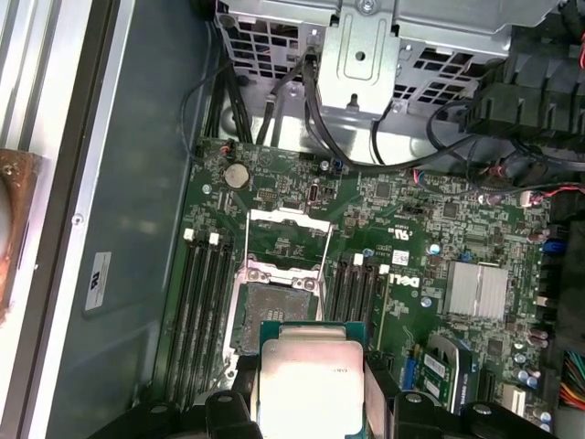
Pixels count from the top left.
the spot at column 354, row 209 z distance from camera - 0.304 m
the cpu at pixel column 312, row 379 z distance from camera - 0.145 m
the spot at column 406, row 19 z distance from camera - 0.232 m
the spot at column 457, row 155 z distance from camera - 0.301 m
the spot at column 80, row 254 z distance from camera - 0.153 m
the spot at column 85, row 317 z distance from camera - 0.183 m
